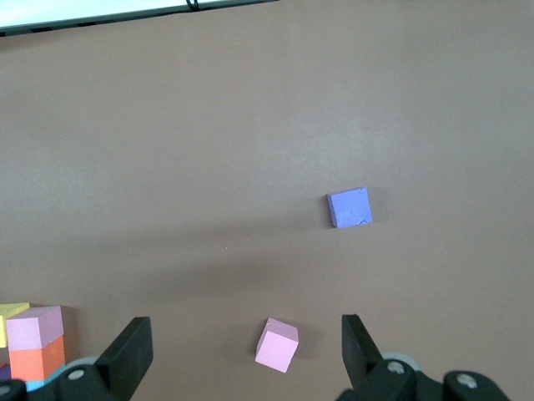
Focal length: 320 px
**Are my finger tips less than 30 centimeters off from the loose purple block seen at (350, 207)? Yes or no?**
no

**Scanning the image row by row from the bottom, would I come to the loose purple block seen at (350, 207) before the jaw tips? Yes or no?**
No.

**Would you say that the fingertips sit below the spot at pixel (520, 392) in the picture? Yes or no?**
No.

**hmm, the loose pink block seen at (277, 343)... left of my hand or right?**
With respect to the fingers, the loose pink block seen at (277, 343) is located on the right.

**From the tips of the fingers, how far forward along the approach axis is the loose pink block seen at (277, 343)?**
Along the tool axis, the loose pink block seen at (277, 343) sits beyond the tool tip by 37.5 centimeters.

